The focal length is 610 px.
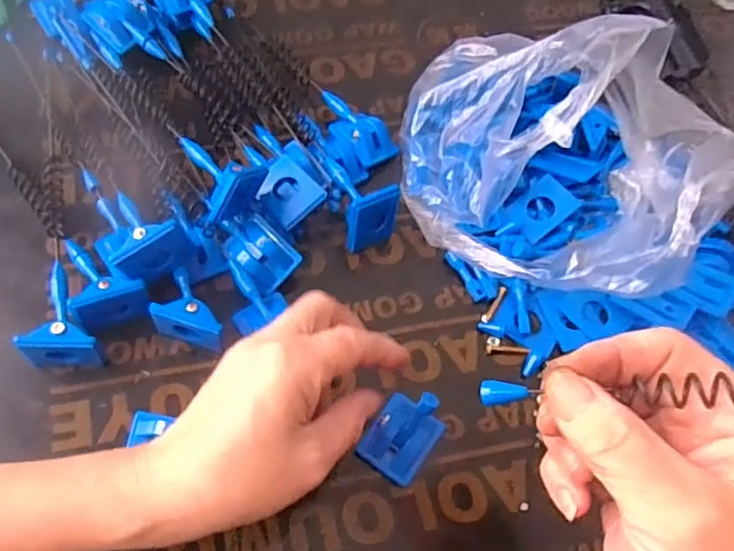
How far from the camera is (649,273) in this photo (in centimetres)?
35.2

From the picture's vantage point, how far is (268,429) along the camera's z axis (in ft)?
0.801

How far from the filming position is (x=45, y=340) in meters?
0.316

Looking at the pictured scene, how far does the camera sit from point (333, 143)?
434mm

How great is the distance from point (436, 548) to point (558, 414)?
217mm

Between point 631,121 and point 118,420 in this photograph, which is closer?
point 118,420

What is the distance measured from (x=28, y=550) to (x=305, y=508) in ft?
0.472

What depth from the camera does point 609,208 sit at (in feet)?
1.480

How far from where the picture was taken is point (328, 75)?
1.591ft

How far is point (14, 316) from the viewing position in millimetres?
348

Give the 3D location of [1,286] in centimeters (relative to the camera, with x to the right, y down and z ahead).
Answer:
(-22.7, 0.6, 35.5)

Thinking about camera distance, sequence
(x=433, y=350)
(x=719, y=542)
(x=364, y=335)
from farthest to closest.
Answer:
(x=433, y=350) → (x=364, y=335) → (x=719, y=542)

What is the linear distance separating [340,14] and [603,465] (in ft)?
1.411

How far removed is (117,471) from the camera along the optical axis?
246mm

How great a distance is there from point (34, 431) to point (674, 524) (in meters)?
0.304

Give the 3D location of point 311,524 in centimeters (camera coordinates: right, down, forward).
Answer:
(-3.0, 13.4, 32.2)

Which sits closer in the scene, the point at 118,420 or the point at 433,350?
the point at 118,420

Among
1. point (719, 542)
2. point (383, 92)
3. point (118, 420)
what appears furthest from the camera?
point (383, 92)

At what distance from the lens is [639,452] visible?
8.24 inches

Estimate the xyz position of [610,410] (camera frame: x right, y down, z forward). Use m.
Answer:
(0.082, 0.047, 0.219)

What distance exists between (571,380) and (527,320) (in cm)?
17.3

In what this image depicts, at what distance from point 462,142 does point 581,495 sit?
0.820ft

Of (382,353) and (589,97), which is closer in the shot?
(382,353)
